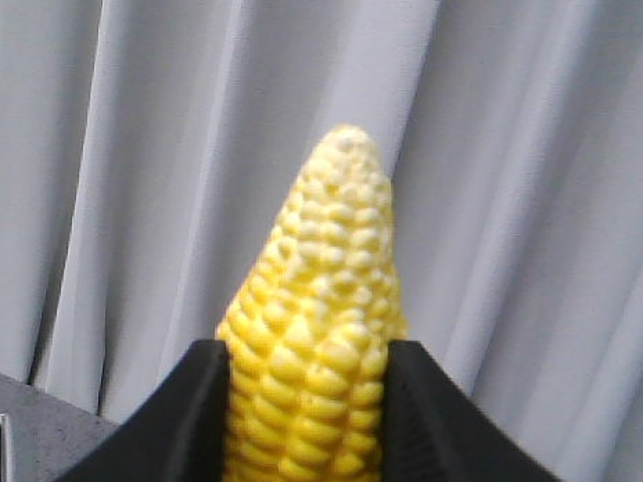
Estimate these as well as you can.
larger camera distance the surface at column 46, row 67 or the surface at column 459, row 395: The surface at column 46, row 67
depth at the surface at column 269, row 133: 60.4cm
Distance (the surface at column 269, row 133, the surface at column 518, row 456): 53.9cm
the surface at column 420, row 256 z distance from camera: 62.5cm
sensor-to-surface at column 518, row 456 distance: 8.4cm
